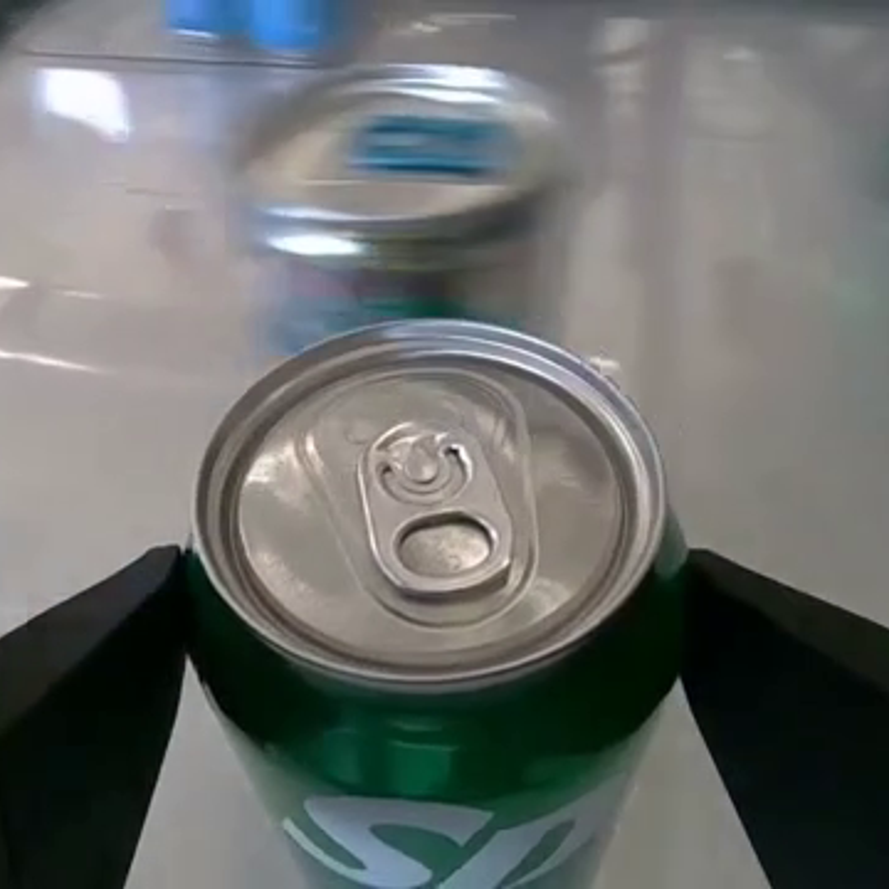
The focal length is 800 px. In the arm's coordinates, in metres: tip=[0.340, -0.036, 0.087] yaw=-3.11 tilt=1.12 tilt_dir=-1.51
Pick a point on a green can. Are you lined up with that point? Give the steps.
Green can: at (428, 581)
Where the gripper would land if lowered straight down: (443, 592)
Error right in the image ≈ -0.002 m
Error up in the image ≈ -0.014 m
Image right, in the arm's axes = (cos(yaw), sin(yaw)) = (cos(-3.11), sin(-3.11)) = (-1.000, -0.032)
Image up, in the arm's axes = (-sin(yaw), cos(yaw)) = (0.032, -1.000)
Move = error right × image right + error up × image up = -0.002 × (-1.000, -0.032) + (-0.014) × (0.032, -1.000) = (0.002, 0.014) m
Target = tip + move = (0.340, -0.036) + (0.002, 0.014) = (0.342, -0.022) m
Length of the move = √(0.002² + 0.014²) = 0.014 m
Lined up (within 0.02 m)? 0.014 < 0.02, so yes
